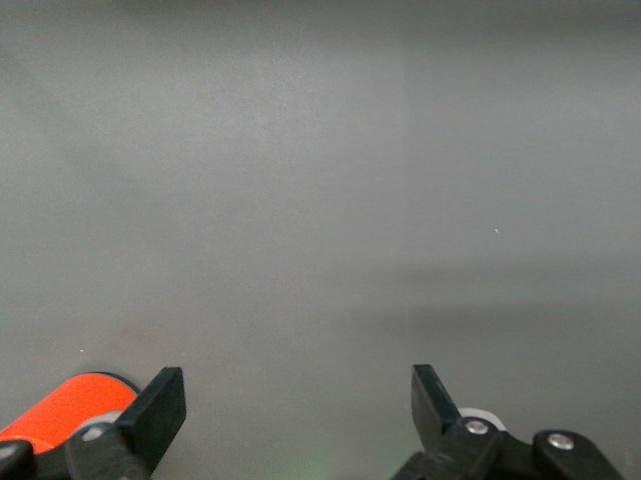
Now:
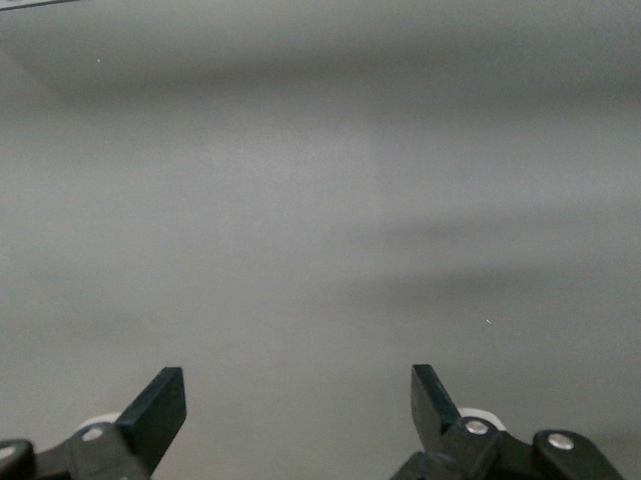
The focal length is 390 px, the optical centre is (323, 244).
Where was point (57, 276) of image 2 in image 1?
[102, 173]
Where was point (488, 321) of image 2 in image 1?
[497, 231]
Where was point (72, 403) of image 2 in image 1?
[106, 297]
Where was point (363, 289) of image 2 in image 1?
[385, 195]
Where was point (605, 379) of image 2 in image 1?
[599, 290]
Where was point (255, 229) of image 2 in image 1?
[291, 135]
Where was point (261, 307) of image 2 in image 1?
[291, 209]
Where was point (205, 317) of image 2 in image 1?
[238, 217]
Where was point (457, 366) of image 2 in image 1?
[466, 273]
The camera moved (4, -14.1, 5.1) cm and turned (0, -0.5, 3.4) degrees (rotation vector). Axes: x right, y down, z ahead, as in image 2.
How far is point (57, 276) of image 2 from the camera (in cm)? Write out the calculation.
In image 1: (102, 173)
Lens distortion: small
Without the rotation = (102, 173) rotated by (0, 0.5, -3.4) degrees = (103, 186)
Shift in y = 186 - 276 = -90 px
Pixels from centre = 186 - 244 = -58 px
Depth = (focal length * move down - pixels from centre * move ahead) / shift = (390 * (-14.1) - (-58) * 5.1) / (-90) = (-5499 - (-295.8)) / (-90) = -5203.2 / (-90) = 57.8 cm
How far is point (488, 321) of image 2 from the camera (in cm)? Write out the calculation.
In image 1: (497, 231)
Lens distortion: small
Without the rotation = (497, 231) rotated by (0, 0.5, -3.4) degrees = (500, 221)
Shift in y = 221 - 321 = -100 px
Pixels from centre = 221 - 244 = -23 px
Depth = (focal length * move down - pixels from centre * move ahead) / shift = (390 * (-14.1) - (-23) * 5.1) / (-100) = (-5499 - (-117.3)) / (-100) = -5381.7 / (-100) = 53.8 cm
